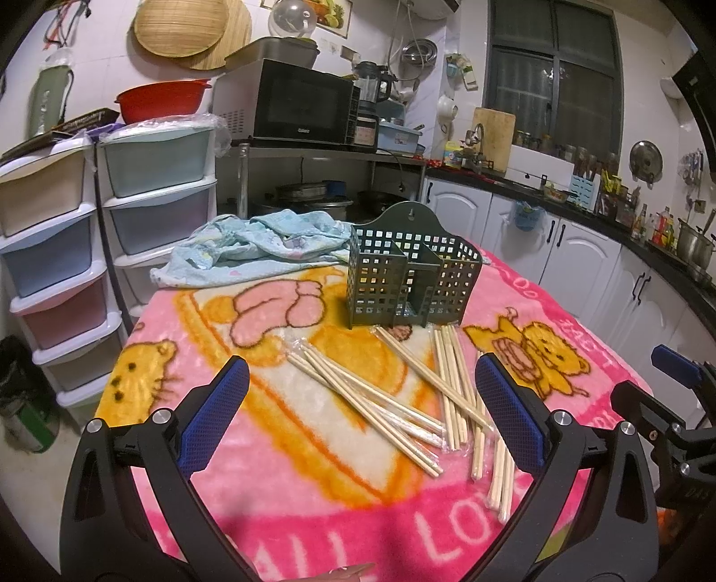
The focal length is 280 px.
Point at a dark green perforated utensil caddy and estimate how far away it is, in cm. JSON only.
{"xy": [411, 273], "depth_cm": 36.4}
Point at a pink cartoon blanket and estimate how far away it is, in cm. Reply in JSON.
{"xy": [312, 494], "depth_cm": 16.9}
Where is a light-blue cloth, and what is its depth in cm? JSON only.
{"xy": [229, 251], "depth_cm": 45.5}
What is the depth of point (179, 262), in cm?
42.9
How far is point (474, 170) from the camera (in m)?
1.70
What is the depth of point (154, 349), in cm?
27.0
